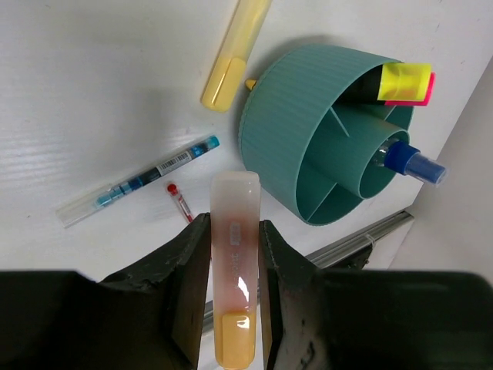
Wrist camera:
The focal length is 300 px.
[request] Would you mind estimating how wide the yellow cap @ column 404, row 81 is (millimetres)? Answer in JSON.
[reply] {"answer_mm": 33}
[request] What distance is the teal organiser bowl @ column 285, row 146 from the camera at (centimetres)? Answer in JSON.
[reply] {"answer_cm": 22.4}
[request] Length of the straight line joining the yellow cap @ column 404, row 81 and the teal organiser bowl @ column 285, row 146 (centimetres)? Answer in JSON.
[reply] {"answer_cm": 9.7}
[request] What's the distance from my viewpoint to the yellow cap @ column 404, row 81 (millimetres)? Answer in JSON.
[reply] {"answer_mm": 215}
